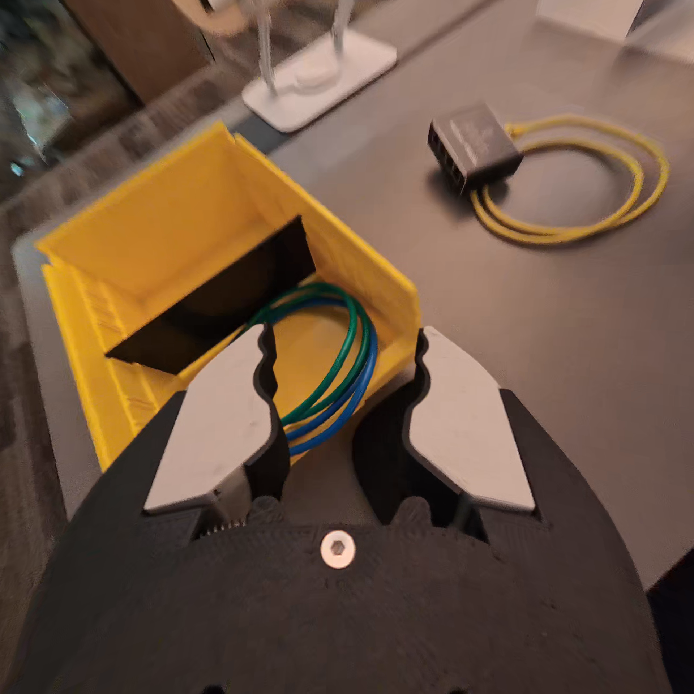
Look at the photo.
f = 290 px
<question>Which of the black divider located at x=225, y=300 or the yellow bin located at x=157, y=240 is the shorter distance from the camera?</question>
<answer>black divider</answer>
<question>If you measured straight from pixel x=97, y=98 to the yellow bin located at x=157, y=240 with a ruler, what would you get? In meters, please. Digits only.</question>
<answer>2.768</answer>
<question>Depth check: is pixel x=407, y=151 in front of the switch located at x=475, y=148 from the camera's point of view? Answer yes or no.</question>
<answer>No</answer>
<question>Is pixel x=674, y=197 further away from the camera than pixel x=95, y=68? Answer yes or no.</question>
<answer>No</answer>
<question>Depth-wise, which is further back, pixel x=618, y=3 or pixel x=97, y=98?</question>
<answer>pixel x=97, y=98</answer>
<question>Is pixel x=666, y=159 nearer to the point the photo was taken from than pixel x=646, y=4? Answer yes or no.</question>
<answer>Yes</answer>
